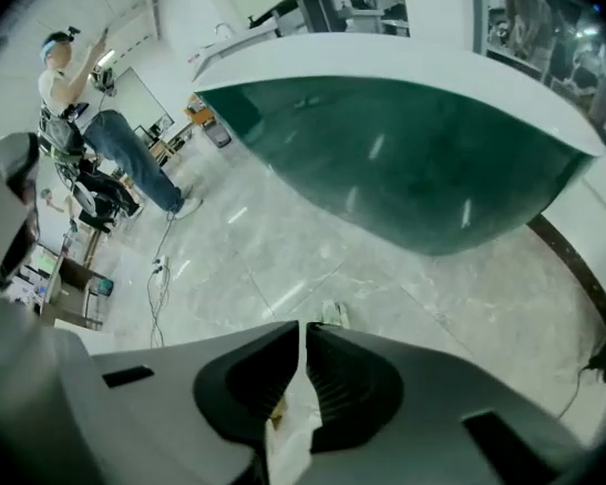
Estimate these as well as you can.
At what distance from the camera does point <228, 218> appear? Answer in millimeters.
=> 954 mm.
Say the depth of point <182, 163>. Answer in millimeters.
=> 2018 mm.
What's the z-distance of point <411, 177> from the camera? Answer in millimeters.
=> 245 mm.
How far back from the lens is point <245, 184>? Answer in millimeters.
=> 1061 mm.
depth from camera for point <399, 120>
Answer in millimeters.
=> 166 mm.
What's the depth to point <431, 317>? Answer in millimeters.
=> 423 mm.
